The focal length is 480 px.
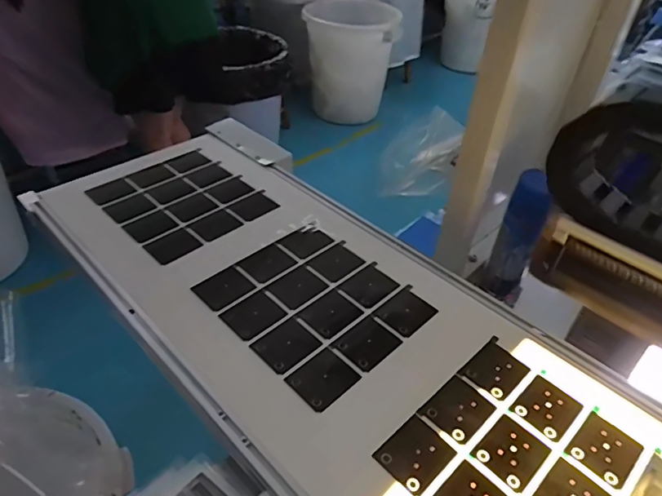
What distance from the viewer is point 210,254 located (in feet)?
2.14

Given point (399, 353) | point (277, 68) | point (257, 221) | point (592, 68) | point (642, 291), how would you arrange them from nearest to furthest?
point (642, 291)
point (399, 353)
point (257, 221)
point (592, 68)
point (277, 68)

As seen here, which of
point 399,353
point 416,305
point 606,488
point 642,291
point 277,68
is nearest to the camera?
point 642,291

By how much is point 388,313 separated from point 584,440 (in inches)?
9.48

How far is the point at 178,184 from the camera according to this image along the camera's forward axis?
0.80 m

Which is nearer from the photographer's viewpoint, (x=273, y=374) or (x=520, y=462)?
(x=520, y=462)

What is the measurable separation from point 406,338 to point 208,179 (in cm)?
44.1

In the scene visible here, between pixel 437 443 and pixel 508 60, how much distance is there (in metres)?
0.42

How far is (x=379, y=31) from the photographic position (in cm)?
240.0

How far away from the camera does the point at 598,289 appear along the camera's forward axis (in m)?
0.41

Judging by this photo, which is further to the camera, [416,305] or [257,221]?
[257,221]

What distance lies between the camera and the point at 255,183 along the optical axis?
0.81 metres

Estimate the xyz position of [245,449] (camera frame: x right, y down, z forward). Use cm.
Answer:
(-8.2, 19.4, 45.7)

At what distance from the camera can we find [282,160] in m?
0.86

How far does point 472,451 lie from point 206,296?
35.5cm

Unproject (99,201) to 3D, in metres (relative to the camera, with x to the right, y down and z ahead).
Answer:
(-0.371, -0.075, 0.767)

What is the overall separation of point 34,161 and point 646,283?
1.99m

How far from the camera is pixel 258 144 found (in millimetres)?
880

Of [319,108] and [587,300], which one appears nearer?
[587,300]

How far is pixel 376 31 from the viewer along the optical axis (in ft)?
7.89

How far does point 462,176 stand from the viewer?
2.136 ft

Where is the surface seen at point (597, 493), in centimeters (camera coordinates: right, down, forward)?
(24.0, 22.2, 43.0)

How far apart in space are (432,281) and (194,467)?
355 mm
